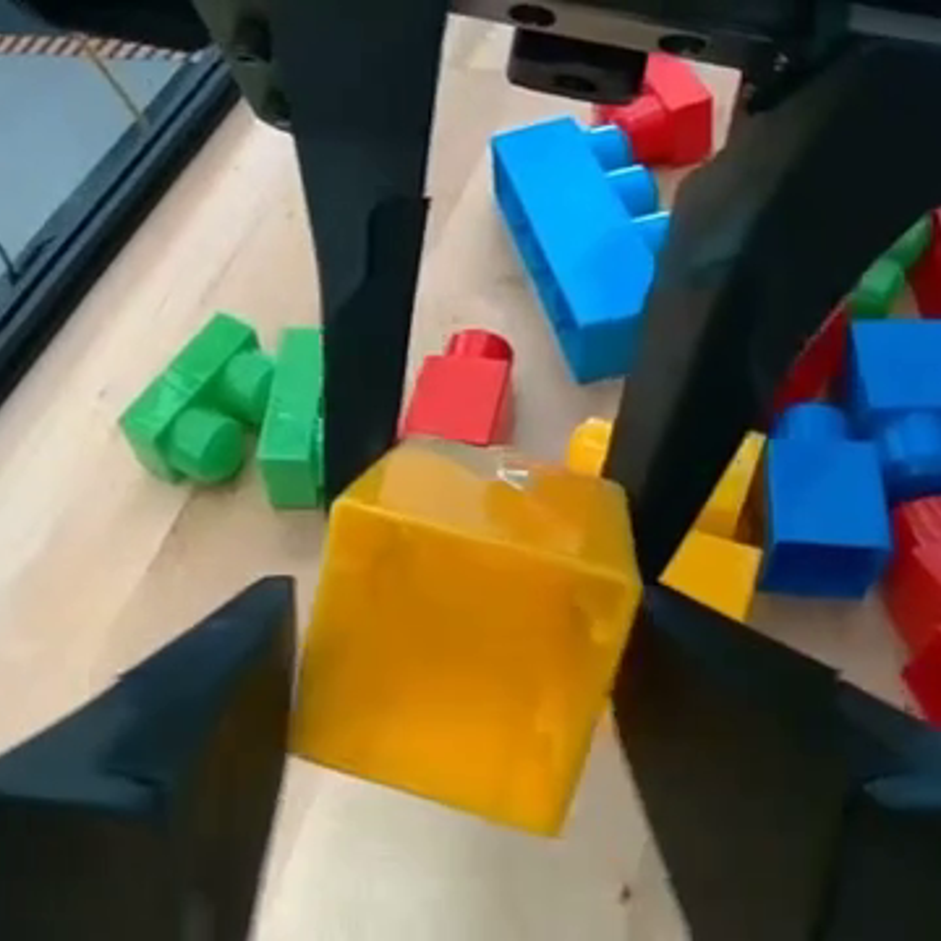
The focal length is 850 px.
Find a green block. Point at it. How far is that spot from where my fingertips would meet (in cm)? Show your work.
Where the fingertips would meet: pixel (446, 628), depth: about 11.0 cm
Green block: pixel (184, 422), depth: about 31.9 cm
Forward = object depth - fingertip depth = 31.9 - 11.0 = 20.9 cm
Right of the fingertips: about -7.9 cm
Down from the fingertips: about -4.1 cm
Total distance = sqrt(forward^2 + right^2 + down^2) = sqrt(20.9^2 + (-7.9)^2 + (-4.1)^2) = 22.7 cm
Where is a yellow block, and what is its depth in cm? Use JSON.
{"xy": [479, 573], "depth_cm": 8.8}
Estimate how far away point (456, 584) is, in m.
0.09
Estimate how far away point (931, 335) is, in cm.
27.7
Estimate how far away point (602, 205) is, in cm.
34.0
